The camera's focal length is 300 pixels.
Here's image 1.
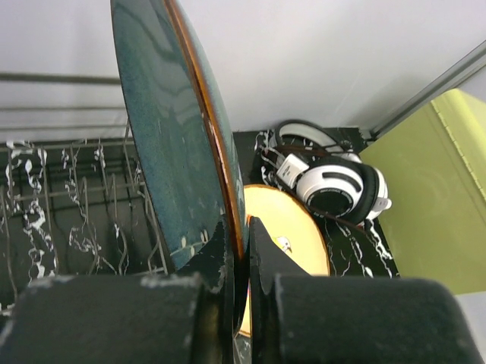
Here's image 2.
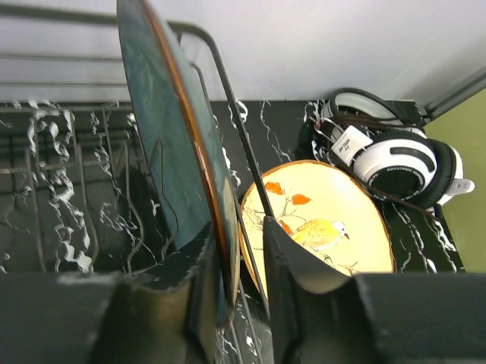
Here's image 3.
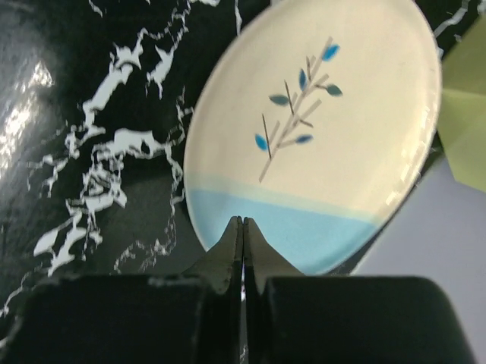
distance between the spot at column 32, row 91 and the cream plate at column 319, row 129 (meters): 0.155
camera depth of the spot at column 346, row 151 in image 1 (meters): 0.490
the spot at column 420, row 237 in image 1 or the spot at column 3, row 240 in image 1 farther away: spot at column 420, row 237 in image 1
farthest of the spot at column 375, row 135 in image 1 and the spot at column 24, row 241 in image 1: spot at column 375, row 135 in image 1
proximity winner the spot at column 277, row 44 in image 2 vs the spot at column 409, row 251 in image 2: spot at column 277, row 44 in image 2
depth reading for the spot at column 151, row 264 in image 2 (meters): 0.285
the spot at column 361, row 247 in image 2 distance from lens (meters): 0.368
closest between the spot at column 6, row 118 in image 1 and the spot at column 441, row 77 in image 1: spot at column 6, row 118 in image 1
